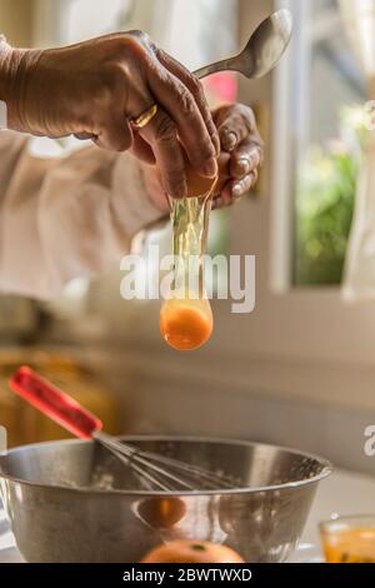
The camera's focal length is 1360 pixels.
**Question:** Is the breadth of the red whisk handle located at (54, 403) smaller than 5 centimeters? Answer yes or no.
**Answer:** yes

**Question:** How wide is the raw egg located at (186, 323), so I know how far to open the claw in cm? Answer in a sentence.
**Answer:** The breadth of the raw egg located at (186, 323) is about 3.9 centimeters.

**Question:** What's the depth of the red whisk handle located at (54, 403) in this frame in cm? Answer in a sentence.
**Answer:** Along the camera's viewing axis, the red whisk handle located at (54, 403) is 109.4 centimeters out.

